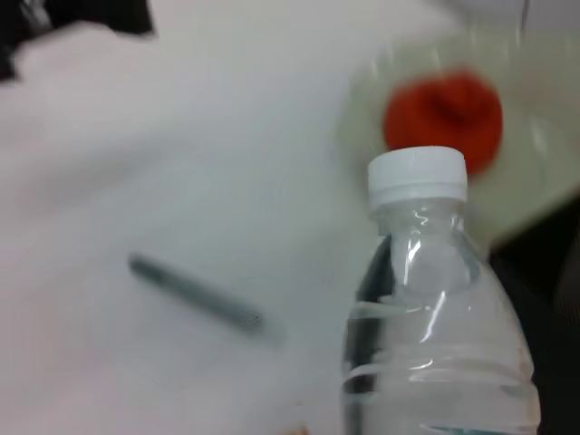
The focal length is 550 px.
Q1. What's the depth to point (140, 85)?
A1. 56.4 centimeters

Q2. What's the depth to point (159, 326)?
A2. 37.2 centimeters

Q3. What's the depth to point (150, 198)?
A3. 45.5 centimeters

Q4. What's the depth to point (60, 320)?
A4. 38.5 centimeters

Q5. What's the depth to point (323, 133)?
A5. 48.5 centimeters

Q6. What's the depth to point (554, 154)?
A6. 43.1 centimeters

